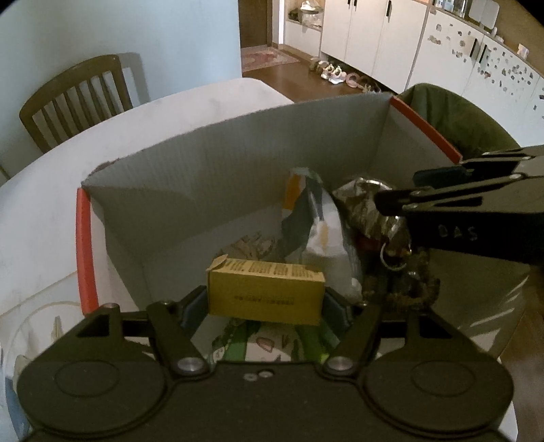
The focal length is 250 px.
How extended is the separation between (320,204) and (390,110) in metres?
0.13

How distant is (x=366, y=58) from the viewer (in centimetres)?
155.7

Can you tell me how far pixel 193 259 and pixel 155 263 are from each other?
0.04 m

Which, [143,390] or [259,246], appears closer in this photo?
[143,390]

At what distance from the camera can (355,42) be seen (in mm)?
1539

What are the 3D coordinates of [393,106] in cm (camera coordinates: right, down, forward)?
(12.3, -12.2, 20.2)

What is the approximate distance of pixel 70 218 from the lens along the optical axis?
25.1 centimetres

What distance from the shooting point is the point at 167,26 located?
0.71 metres

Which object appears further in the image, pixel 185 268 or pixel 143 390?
pixel 185 268

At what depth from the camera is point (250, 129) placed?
17.4cm

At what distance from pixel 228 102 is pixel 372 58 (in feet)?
6.04

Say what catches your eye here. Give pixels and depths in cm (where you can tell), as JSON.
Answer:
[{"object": "green patterned packet", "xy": [272, 340], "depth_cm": 15.3}, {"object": "key ring", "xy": [390, 258]}, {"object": "small yellow carton", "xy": [265, 289], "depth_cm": 14.3}, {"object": "grey cardboard box", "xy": [237, 169], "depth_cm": 19.8}]

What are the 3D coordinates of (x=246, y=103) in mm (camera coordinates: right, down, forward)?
(-33, -204, 366)

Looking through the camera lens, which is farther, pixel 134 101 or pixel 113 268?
pixel 134 101

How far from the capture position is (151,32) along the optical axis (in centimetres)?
70.0

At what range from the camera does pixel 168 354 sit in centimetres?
6.2

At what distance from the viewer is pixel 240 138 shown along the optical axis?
17.6 centimetres

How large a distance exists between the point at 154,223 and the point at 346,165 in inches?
7.80
